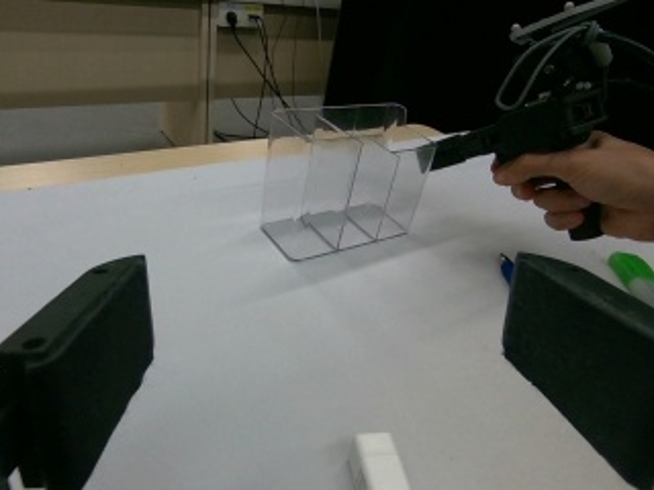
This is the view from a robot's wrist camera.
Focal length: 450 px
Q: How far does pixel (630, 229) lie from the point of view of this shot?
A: It's about 0.34 meters away.
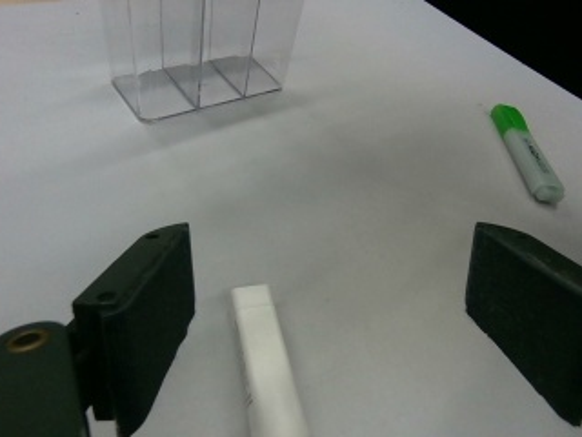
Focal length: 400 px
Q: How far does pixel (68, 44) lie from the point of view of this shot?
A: It's about 0.32 meters away.
